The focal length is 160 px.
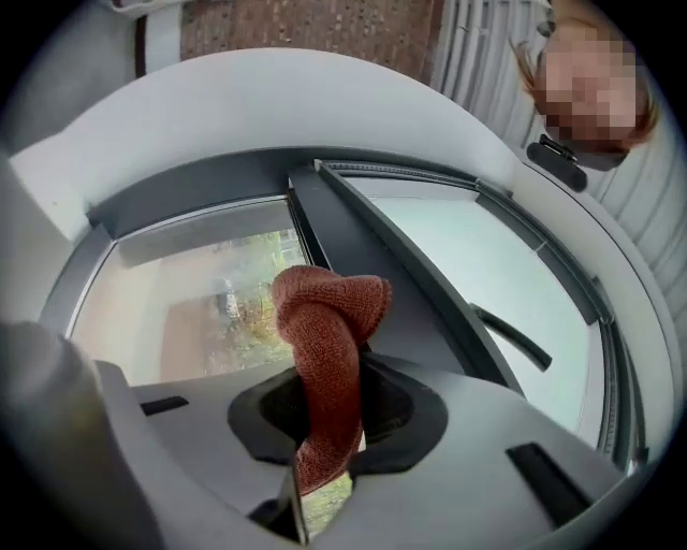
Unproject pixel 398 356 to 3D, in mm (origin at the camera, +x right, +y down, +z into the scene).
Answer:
(41, 62, 105)

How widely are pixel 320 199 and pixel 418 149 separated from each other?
1.669 ft

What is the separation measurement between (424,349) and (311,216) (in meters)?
0.20

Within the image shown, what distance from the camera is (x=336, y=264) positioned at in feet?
0.52

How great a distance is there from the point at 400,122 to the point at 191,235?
26.81 inches

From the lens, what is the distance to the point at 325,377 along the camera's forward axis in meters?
0.07

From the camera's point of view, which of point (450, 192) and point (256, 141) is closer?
point (256, 141)

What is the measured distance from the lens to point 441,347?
0.11 m

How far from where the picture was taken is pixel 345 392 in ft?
0.23

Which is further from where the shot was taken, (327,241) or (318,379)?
(327,241)

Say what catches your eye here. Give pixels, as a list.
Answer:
- window glass [176,307]

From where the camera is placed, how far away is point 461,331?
0.11 meters

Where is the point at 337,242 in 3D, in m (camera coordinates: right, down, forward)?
(-0.004, -0.031, 0.182)

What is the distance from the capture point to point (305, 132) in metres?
0.35

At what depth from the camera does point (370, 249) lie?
0.18 m

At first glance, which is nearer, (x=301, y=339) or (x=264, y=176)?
(x=301, y=339)

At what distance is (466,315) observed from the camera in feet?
0.35

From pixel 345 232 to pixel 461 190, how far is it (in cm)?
71.6
